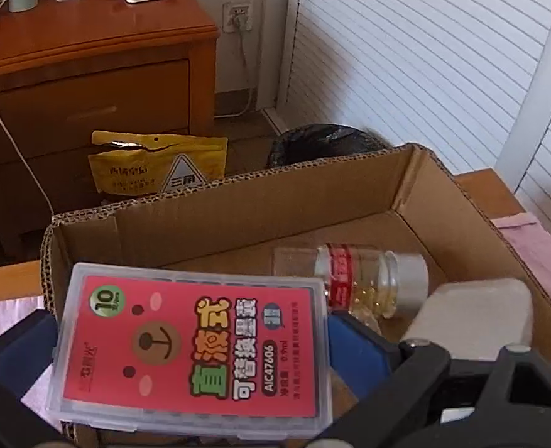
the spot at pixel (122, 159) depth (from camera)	0.783 meters
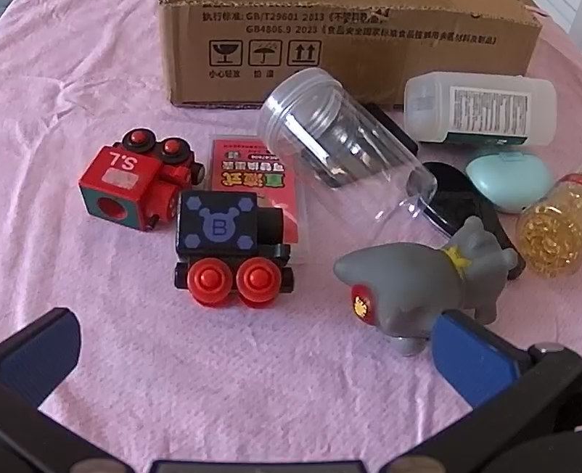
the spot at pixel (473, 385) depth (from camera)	0.116 meters
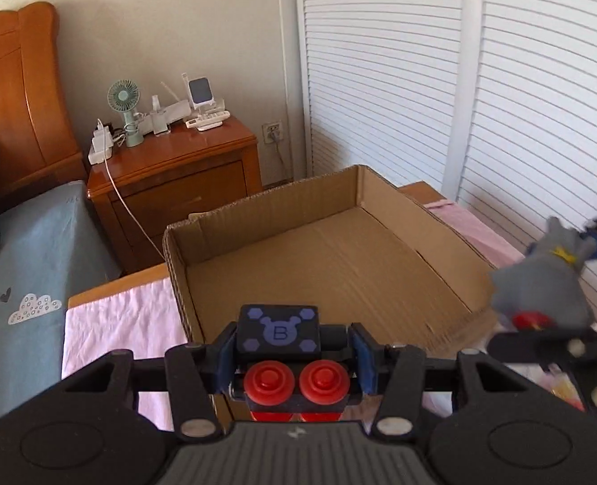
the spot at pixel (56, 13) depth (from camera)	0.624 meters
